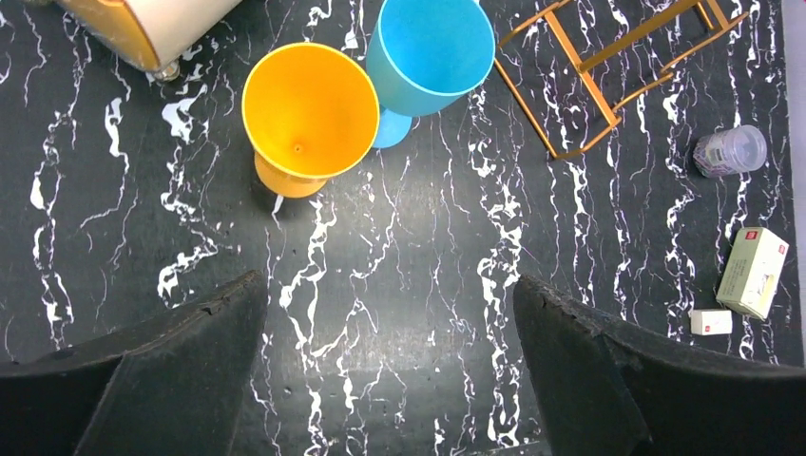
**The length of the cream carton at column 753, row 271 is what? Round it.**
Roughly 12 centimetres.

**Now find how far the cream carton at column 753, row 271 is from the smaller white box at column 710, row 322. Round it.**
Roughly 9 centimetres.

